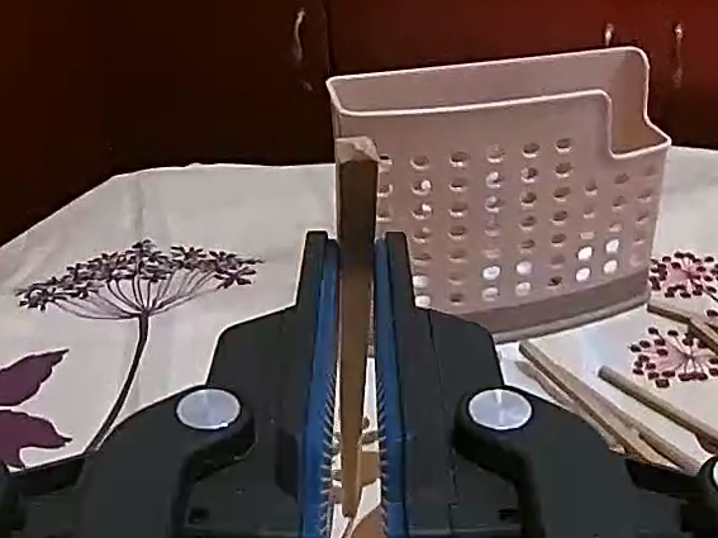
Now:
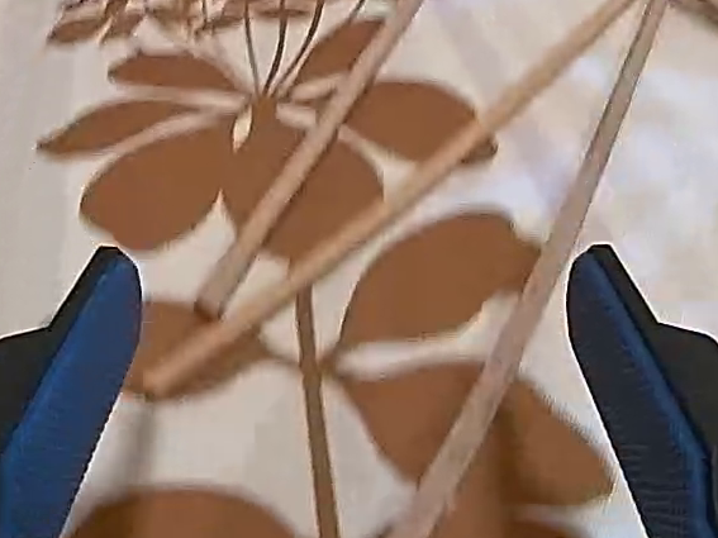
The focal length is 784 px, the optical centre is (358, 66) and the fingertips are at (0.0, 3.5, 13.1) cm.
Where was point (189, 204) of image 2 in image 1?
out of view
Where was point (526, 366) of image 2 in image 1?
out of view
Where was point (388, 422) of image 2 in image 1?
out of view
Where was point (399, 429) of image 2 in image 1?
out of view
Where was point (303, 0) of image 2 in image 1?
[346, 484]
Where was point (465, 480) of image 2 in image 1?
out of view
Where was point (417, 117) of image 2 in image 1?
out of view
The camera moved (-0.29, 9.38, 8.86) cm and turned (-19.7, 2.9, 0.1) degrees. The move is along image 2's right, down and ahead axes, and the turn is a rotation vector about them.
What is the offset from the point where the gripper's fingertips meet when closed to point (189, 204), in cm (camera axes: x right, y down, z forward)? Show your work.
Same point in image 1: out of view, so can't triangulate
Depth by eye ≈ 20.0 cm
Right of the camera = (x − centre x) × depth ÷ focal length = (189 − 358) × 20.0 ÷ 784 = -4.3 cm
Down from the camera = (y − centre y) × depth ÷ focal length = (204 − 66) × 20.0 ÷ 784 = 3.5 cm
Offset = (right, down, depth) − fingertips = (-4.3, 3.5, 20.0) − (0.0, 3.5, 13.1) = (-4.3, 0.0, 6.9) cm
Between the fingers? no
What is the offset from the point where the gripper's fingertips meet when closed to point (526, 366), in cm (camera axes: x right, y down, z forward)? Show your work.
Same point in image 1: out of view, so can't triangulate
Depth by eye ≈ 15.9 cm
Right of the camera ≈ 3.7 cm
Down from the camera ≈ 6.5 cm
Offset = (right, down, depth) − fingertips = (3.7, 6.5, 15.9) − (0.0, 3.5, 13.1) = (3.7, 3.0, 2.8) cm
Between the fingers? no
